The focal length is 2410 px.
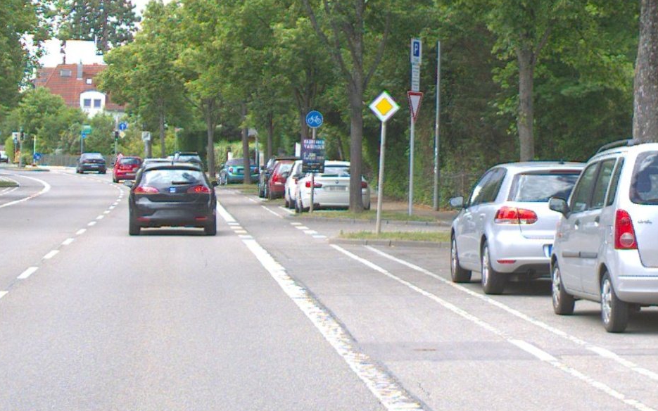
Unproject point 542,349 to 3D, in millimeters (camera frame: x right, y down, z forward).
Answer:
(1719, 1147, 19404)

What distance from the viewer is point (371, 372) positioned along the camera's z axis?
56.7 ft

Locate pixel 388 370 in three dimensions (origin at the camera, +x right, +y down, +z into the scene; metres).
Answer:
(0.44, 1.20, 17.74)

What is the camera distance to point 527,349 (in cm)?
1939

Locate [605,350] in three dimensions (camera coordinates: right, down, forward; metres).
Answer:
(2.24, 1.16, 19.56)

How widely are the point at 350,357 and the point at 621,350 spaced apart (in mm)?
2335

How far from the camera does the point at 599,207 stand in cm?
2301

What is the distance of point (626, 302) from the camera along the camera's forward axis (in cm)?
2123

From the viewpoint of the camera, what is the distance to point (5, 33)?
72.0m

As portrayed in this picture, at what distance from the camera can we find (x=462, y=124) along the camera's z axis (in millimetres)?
68592

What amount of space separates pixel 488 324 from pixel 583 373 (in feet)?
15.1

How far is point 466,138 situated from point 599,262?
47.6m

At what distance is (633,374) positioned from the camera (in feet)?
57.3

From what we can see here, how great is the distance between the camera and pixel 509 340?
20.5 meters

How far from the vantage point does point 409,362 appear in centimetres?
1822
